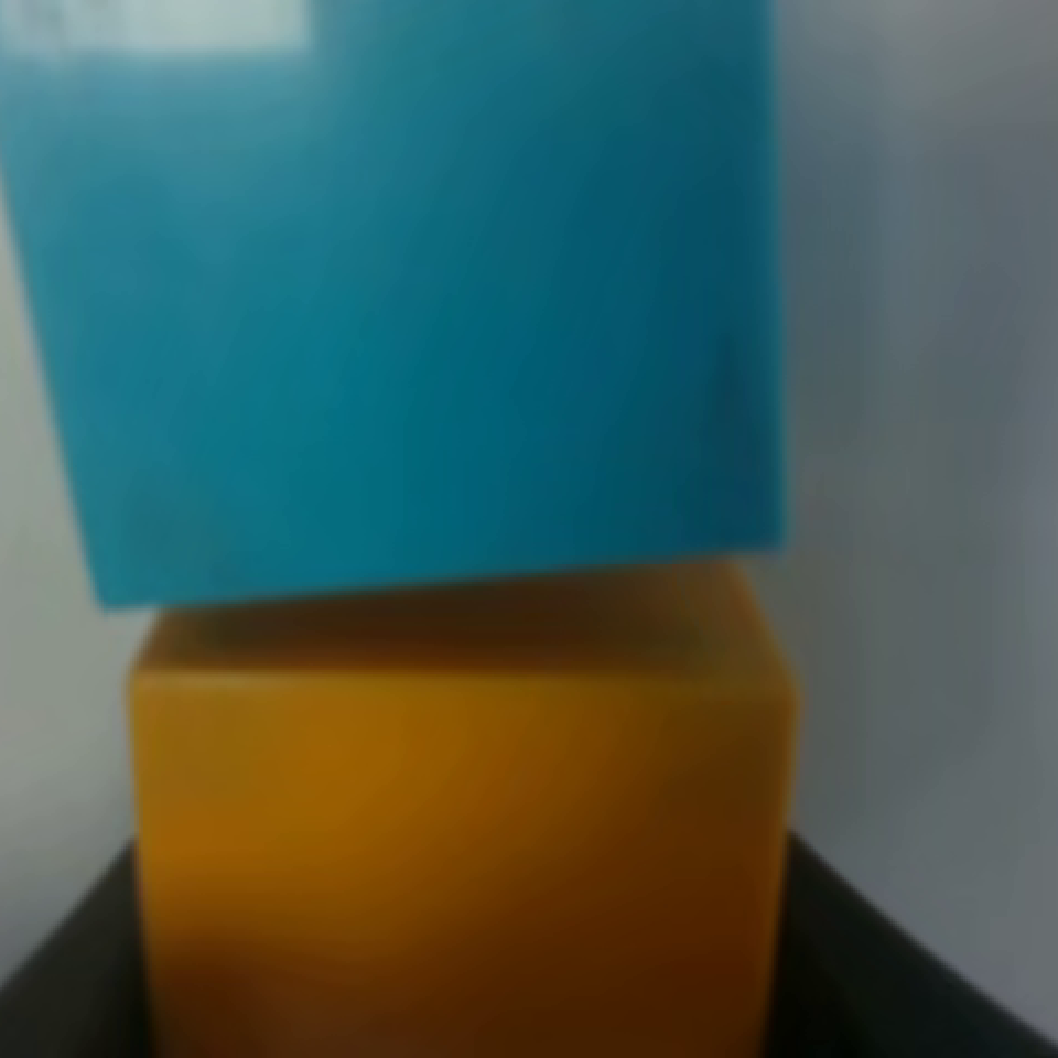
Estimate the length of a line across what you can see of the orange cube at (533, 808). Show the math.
True size ≈ 3.9 cm
Opposite edges: (137, 808), (787, 808)
Size in the image = 787 − 137 = 650 px
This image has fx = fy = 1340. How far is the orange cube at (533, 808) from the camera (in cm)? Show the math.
Depth = focal length × true size ÷ size in the image = 1340 × 3.9 ÷ 650 = 8.0 cm
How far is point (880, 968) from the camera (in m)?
0.10
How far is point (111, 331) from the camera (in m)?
0.07
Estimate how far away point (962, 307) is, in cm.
10.6
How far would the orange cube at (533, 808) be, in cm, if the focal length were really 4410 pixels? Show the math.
Depth = focal length × true size ÷ size in the image = 4410 × 3.9 ÷ 650 = 26.5 cm
